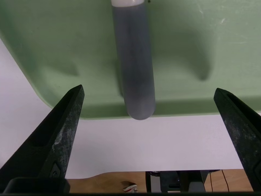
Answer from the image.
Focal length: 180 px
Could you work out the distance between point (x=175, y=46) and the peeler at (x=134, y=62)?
That's roughly 0.032m.
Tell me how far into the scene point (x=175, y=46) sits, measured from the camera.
It's 0.116m away.
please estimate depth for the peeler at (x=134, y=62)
Roughly 0.107m from the viewpoint.
